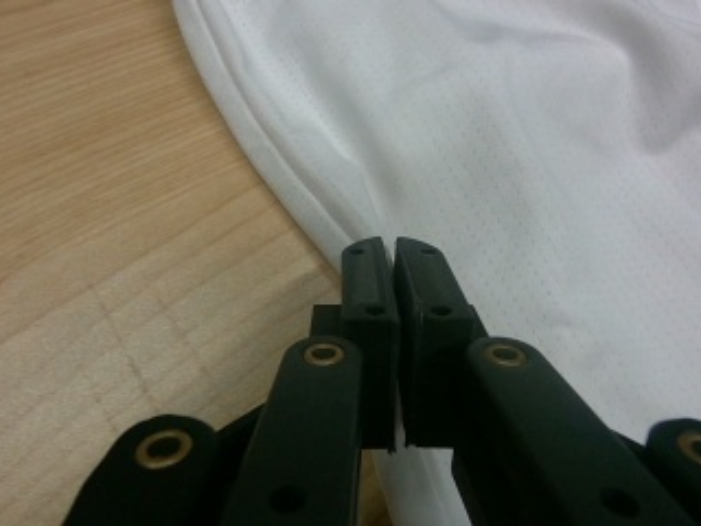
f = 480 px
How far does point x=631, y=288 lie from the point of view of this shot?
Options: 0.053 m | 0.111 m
0.111 m
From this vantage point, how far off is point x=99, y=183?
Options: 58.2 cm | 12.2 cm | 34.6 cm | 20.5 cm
12.2 cm
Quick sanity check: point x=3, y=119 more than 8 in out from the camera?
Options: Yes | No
No
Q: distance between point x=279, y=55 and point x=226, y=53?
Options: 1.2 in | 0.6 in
0.6 in
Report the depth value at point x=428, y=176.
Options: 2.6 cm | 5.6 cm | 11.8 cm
11.8 cm
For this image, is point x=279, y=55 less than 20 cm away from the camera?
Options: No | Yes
Yes
